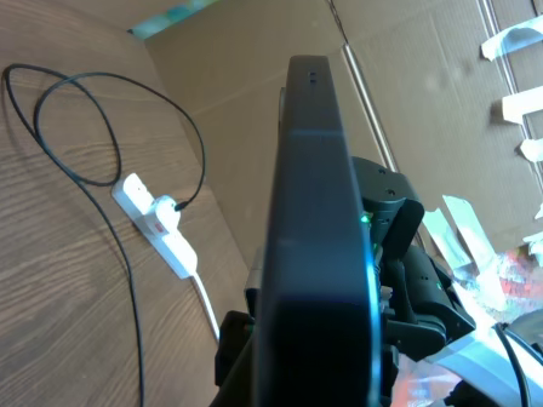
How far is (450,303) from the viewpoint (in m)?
0.283

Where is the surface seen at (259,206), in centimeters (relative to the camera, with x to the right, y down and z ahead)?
(-2.8, 0.8, 101.1)

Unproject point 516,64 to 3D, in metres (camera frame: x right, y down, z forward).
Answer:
(0.538, -0.304, 0.845)

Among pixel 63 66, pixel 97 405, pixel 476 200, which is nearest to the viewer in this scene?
pixel 97 405

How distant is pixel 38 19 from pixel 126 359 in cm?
52.0

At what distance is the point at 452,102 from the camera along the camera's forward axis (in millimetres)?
880

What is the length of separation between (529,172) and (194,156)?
0.794m

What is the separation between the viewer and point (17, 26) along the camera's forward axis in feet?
1.833

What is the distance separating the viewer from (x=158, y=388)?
54.2 cm

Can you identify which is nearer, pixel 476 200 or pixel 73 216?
pixel 73 216

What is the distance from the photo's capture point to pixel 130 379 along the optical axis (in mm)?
501

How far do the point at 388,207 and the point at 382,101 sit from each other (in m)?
0.729

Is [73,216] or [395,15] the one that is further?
[395,15]

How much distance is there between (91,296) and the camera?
494 mm

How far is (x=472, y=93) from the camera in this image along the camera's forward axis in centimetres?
87.1

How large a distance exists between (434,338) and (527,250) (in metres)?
0.831

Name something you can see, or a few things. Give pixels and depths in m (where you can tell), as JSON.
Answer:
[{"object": "phone", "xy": [318, 221]}, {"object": "cardboard wall", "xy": [258, 87], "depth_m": 0.950}]

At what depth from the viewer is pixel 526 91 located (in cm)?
85.2
